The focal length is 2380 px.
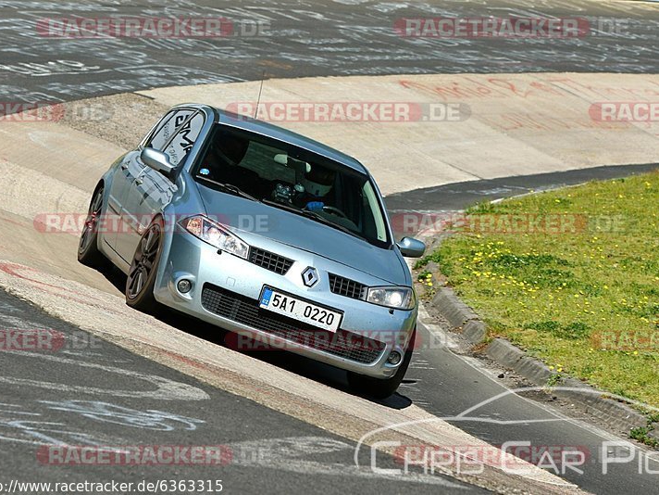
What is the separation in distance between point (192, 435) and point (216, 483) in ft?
3.66

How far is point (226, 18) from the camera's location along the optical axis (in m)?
60.2

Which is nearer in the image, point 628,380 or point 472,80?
point 628,380

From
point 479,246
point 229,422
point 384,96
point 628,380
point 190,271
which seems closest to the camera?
point 229,422

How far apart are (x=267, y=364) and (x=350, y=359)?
1.91 ft

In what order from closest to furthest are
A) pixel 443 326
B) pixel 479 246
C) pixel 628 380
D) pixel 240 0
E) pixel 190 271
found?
pixel 190 271 → pixel 628 380 → pixel 443 326 → pixel 479 246 → pixel 240 0

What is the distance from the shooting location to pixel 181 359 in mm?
14607

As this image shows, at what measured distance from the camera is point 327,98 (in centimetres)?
4763

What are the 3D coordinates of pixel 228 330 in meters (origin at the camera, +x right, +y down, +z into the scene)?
(-0.70, 0.57, 16.40)

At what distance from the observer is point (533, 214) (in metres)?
36.0

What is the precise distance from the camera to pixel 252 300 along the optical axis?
16035 mm

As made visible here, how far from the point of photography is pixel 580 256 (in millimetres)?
30324

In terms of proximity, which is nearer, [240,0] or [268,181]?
[268,181]

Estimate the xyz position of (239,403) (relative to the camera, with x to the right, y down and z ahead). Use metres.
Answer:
(-0.50, 0.86, 13.14)

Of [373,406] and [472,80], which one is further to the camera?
[472,80]

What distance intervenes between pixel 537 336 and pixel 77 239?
4.67 metres

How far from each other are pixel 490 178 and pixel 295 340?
92.1ft

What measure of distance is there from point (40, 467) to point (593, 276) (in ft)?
60.4

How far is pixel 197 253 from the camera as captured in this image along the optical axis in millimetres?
16240

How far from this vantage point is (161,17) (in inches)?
2253

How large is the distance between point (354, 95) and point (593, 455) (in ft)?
108

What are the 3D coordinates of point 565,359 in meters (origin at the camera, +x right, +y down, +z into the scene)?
(2.08, 0.98, 20.99)

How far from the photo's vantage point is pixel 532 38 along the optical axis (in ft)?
231
